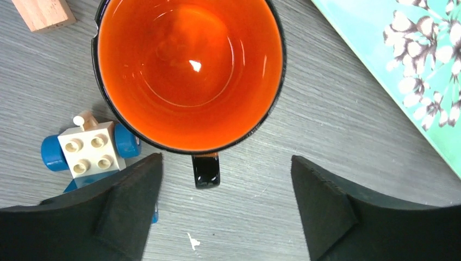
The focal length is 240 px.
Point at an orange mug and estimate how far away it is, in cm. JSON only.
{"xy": [189, 54], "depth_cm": 17.9}
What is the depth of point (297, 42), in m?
0.200
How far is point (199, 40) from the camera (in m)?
0.177
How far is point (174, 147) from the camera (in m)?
0.115
